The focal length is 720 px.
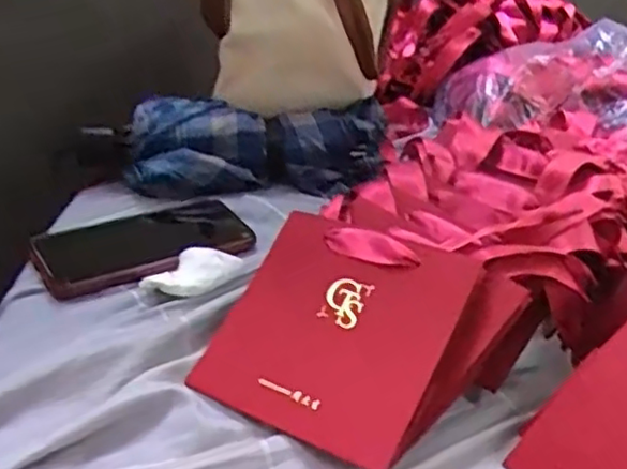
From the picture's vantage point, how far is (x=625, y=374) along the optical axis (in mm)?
416

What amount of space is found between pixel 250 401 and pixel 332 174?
29.2 centimetres

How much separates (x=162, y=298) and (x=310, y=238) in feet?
0.388

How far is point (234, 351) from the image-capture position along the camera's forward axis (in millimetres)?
454

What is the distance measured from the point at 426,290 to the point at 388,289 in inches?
0.93

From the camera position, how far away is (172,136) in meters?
0.637

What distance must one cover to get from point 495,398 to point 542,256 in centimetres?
9.7

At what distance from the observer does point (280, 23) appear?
65.5 cm

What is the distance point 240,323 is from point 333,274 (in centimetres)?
6.9

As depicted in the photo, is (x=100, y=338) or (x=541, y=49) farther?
(x=541, y=49)

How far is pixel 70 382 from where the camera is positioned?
0.421 metres

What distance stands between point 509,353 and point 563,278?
5.7cm

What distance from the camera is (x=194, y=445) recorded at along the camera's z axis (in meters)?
0.402

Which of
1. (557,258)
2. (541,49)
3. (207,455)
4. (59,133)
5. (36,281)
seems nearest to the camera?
(207,455)

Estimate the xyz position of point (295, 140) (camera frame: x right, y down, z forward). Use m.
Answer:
(-0.017, -0.085, 0.658)

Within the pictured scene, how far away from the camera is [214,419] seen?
16.53 inches

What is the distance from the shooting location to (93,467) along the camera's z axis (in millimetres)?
385

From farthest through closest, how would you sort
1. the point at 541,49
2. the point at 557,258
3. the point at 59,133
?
the point at 541,49
the point at 59,133
the point at 557,258

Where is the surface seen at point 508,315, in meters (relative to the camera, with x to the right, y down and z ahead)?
(0.115, 0.048, 0.432)

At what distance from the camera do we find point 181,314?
48.0cm

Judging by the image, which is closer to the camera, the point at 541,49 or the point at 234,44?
the point at 234,44

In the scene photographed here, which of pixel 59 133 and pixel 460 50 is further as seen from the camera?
pixel 460 50

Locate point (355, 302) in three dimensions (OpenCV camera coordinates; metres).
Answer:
(0.026, 0.042, 0.445)
